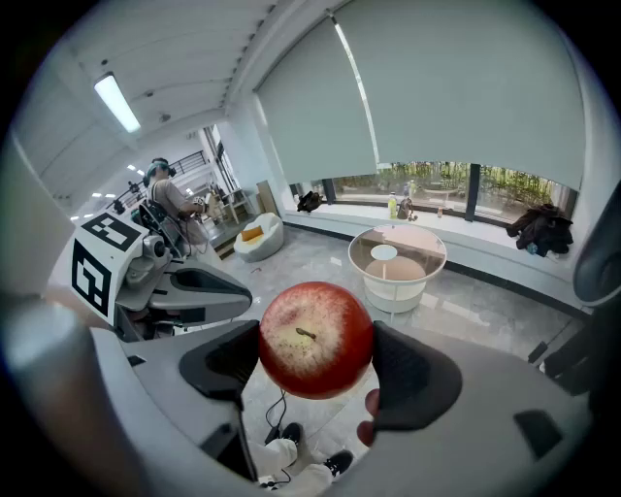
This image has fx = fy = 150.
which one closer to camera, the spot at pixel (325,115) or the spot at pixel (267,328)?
the spot at pixel (267,328)
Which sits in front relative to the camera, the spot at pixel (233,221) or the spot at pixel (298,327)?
the spot at pixel (298,327)
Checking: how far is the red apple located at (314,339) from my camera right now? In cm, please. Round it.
about 7 cm
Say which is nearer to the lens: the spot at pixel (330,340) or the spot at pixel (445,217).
the spot at pixel (330,340)
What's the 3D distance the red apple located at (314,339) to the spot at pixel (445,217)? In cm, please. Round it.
about 164 cm
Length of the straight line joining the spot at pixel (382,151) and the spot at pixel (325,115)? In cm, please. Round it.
about 82 cm
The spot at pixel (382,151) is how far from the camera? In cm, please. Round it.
about 119 cm
